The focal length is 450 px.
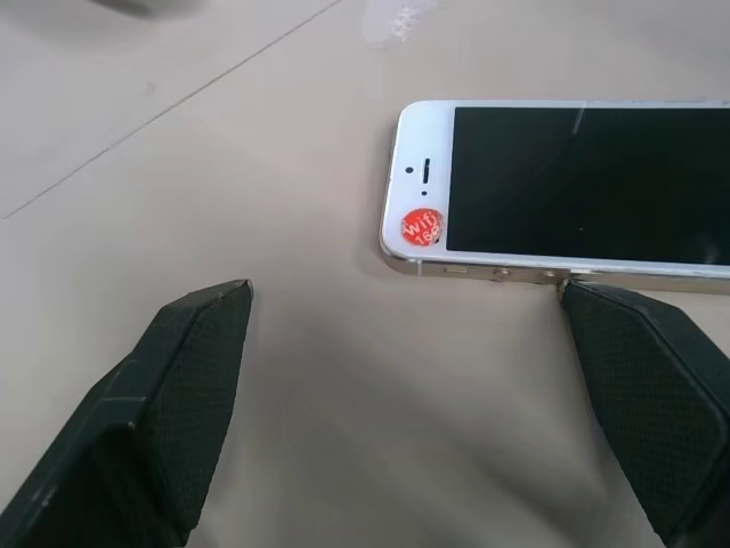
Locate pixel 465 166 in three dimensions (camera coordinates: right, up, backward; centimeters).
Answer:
(2.6, 2.8, -11.6)

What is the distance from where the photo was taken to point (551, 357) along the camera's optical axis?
9.7cm

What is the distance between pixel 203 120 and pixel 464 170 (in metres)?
0.092

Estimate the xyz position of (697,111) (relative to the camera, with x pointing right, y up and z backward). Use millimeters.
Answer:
(86, 42, -114)

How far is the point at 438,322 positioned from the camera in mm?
104

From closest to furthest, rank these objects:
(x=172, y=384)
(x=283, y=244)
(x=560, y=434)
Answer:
1. (x=172, y=384)
2. (x=560, y=434)
3. (x=283, y=244)

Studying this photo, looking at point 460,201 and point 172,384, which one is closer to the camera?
point 172,384

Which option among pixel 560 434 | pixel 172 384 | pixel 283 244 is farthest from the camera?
pixel 283 244

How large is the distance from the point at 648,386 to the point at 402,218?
6.3 cm

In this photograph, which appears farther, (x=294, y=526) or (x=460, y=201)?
(x=460, y=201)

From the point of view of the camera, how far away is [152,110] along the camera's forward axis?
160mm

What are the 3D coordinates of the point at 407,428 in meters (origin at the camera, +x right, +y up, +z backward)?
(0.009, -0.031, -0.091)

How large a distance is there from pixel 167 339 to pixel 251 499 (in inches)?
1.53

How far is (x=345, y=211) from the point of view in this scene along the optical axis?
0.404 ft

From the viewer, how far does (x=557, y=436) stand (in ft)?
0.287

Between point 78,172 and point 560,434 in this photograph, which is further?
point 78,172

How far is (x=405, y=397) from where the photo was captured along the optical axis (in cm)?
9.5

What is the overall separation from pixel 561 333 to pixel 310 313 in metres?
0.057

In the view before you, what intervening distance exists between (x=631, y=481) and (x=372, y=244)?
0.074 m

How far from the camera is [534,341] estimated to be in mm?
99

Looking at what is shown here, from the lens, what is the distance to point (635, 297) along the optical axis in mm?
79

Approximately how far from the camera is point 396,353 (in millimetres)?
101

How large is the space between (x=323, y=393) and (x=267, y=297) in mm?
29
